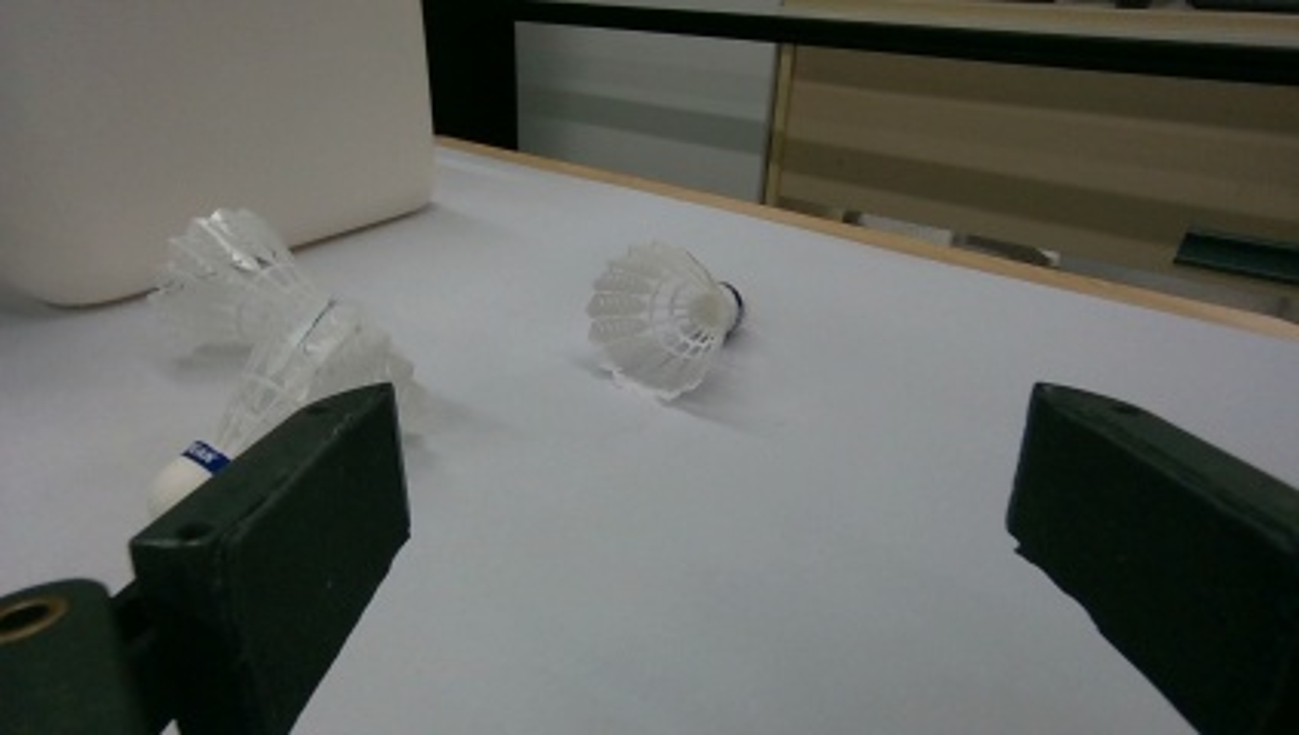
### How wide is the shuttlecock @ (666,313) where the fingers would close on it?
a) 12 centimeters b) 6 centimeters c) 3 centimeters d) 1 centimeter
b

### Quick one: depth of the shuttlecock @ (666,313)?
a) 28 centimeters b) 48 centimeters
a

